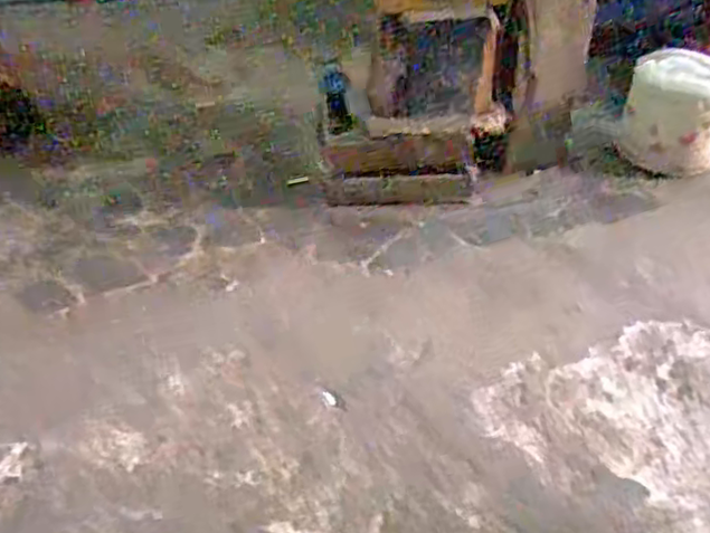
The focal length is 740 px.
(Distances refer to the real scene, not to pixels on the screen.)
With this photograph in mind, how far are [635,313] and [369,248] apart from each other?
1.904 ft

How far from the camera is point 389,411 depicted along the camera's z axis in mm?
1250

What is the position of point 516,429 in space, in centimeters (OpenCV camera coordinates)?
(26.6, 27.0, 122.0)

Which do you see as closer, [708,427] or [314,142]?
[708,427]

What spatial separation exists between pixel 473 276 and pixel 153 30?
1099mm

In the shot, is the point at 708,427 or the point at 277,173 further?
the point at 277,173

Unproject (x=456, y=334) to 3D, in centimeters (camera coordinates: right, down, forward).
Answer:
(19.3, 13.0, 141.0)

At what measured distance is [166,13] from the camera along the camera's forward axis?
1.994 meters

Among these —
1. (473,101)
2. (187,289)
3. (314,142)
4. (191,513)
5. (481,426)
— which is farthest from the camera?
(314,142)

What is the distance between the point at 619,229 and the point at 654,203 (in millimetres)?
157

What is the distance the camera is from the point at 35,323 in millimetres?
1507

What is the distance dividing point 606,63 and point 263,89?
2.936 ft

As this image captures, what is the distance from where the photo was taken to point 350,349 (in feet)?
4.521

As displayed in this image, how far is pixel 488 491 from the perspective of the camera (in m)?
1.113

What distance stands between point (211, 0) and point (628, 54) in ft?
3.574

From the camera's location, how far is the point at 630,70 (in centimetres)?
192.9

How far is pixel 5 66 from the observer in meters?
1.864

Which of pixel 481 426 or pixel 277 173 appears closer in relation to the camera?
pixel 481 426

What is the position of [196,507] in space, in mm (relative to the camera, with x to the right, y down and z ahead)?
(-234, 356, 1085)

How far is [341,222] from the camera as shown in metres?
1.779

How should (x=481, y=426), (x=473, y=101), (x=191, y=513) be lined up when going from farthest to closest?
(x=473, y=101) → (x=481, y=426) → (x=191, y=513)

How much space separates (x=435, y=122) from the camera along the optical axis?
71.36 inches

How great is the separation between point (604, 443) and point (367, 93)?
105.4 centimetres
